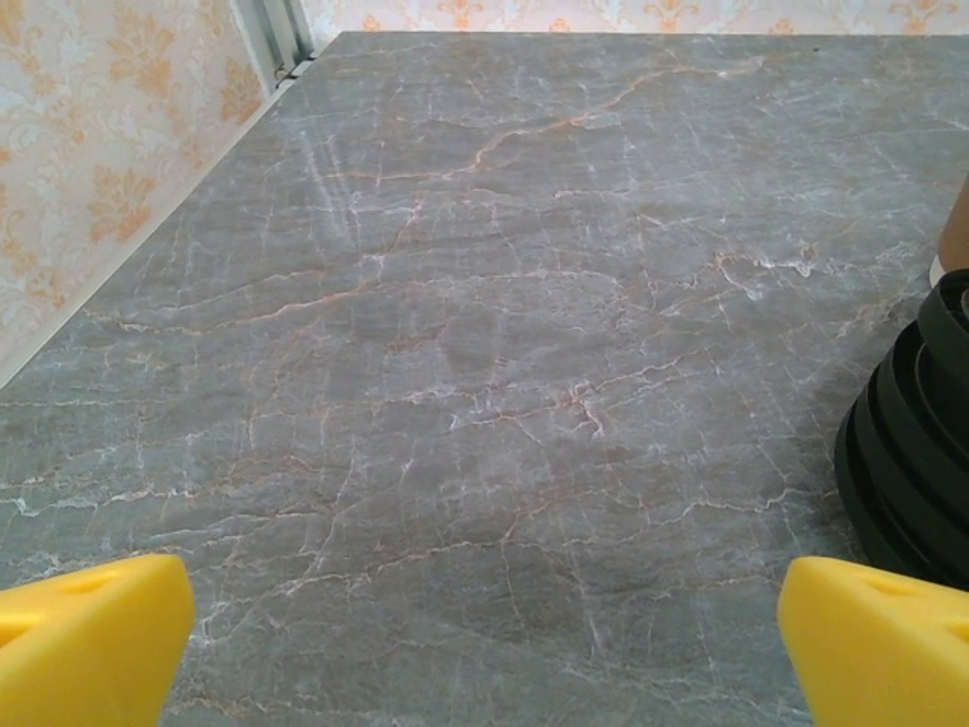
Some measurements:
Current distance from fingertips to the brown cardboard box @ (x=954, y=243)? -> 211 millimeters
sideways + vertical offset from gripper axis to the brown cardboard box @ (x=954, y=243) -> right by 161 millimeters, up by 21 millimeters
